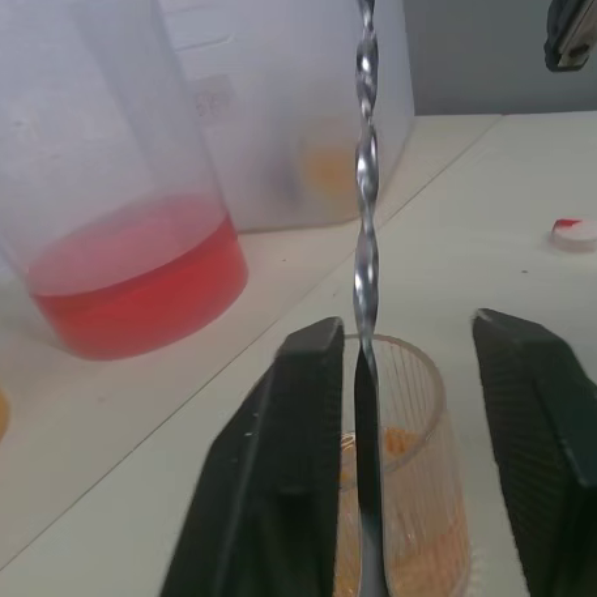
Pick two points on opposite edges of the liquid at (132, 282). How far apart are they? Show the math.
Actual size ≈ 15.1 cm
Endpoints: (51, 323), (233, 232)
Size in pixels = sqrt((233 - 51)^2 + (323 - 232)^2) = 203 px
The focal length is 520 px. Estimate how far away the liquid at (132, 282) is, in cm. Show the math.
Distance = focal length * actual size / size in pixels = 520 * 15.1 / 203 = 38.7 cm
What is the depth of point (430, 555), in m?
0.17
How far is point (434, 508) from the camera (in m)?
0.16
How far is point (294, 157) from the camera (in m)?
0.45
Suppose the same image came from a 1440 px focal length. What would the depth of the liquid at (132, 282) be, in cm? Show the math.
Distance = focal length * actual size / size in pixels = 1440 * 15.1 / 203 = 107.1 cm
